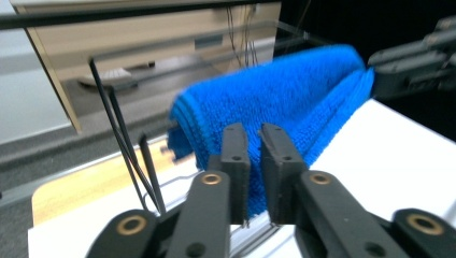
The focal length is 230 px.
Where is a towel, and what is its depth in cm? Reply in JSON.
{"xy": [280, 101], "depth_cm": 15.0}
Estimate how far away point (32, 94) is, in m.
1.099
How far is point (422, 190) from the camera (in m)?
0.431
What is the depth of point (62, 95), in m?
1.194
